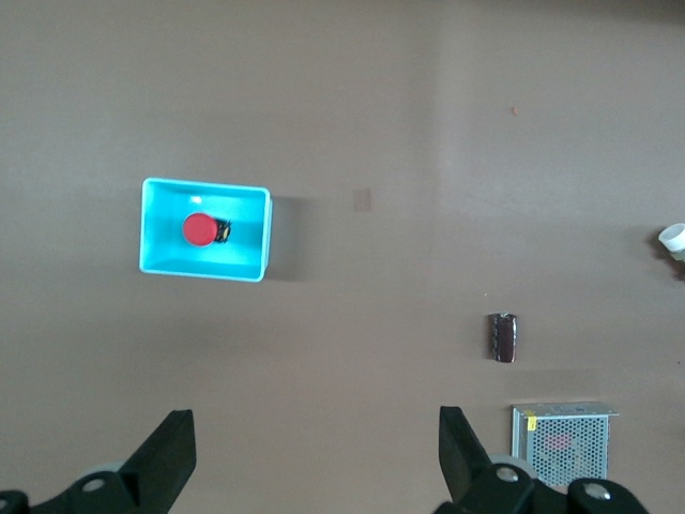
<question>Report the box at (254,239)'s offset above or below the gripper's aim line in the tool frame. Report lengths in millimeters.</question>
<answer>It's 58 mm up in the gripper's frame.</answer>
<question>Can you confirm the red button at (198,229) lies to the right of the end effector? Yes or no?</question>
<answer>No</answer>
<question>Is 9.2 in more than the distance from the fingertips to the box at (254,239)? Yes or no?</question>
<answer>No</answer>
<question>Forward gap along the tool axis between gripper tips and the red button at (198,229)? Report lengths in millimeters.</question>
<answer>310 mm in the pointing direction.</answer>
